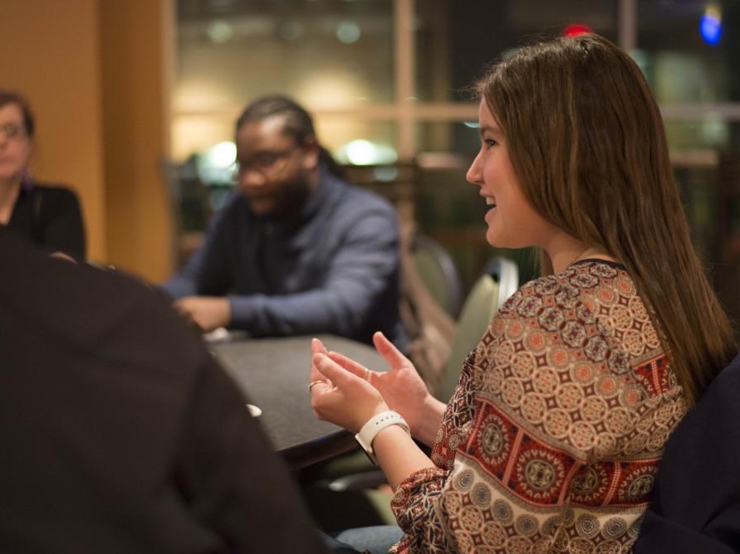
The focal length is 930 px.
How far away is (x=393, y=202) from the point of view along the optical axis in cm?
550

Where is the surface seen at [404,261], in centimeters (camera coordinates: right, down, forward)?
(12, -5, 321)

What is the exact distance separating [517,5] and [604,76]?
5.15m

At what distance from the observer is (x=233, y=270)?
290 centimetres

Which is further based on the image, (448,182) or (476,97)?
(448,182)

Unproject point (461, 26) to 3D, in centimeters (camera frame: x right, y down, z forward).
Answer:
(58, -160, 595)

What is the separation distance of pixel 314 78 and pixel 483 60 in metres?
4.53

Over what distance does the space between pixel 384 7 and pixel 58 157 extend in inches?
94.4

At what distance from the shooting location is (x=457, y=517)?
100 cm

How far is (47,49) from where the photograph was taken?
428 cm

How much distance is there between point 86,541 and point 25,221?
2.58 m

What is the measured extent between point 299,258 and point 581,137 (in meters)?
1.74

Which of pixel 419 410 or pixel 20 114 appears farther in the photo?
pixel 20 114

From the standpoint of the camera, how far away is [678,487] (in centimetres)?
100

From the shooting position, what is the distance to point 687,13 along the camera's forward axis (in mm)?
6135

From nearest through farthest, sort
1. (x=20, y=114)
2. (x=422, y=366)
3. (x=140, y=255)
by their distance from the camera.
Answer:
1. (x=422, y=366)
2. (x=20, y=114)
3. (x=140, y=255)

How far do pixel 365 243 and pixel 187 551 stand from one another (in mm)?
2127

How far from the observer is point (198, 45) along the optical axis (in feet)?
18.6

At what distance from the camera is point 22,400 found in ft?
1.68

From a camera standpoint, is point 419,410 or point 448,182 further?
point 448,182

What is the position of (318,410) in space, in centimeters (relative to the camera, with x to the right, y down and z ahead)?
(-7, 18, 123)

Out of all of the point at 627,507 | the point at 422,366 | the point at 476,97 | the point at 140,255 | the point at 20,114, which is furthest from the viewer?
the point at 140,255

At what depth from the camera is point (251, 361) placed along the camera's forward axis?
1988 mm
